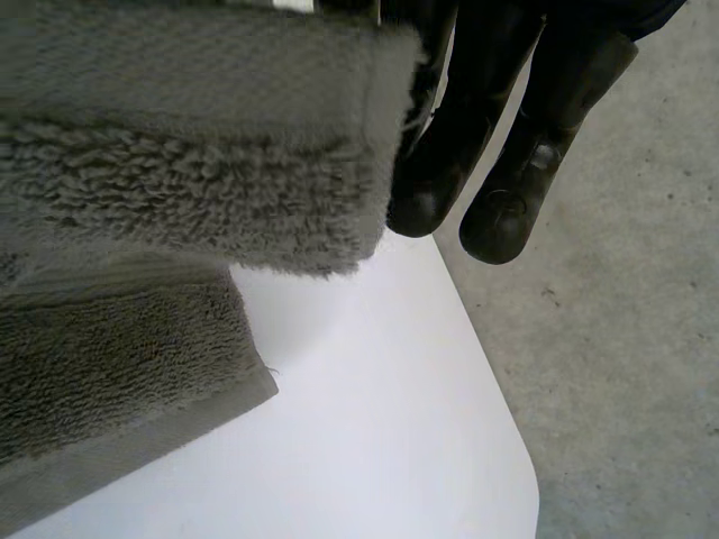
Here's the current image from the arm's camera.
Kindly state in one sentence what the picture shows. The picture shows black gripper fingers beside grey terry fabric over a white tabletop, with a grey floor beyond.
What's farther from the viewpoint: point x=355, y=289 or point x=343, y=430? Point x=355, y=289
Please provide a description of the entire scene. Grey terry fabric, with one part raised close to the camera and another lying below it, occupies the left side of the view above a smooth white surface with a rounded corner. Black robotic fingers extend into view from the top. A speckled grey floor, resembling concrete, is visible on the right.
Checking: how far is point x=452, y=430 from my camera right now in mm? Approx. 435 mm
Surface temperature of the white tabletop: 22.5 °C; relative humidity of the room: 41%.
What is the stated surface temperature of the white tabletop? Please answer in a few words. 22.5 °C
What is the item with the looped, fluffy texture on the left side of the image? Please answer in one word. Towel
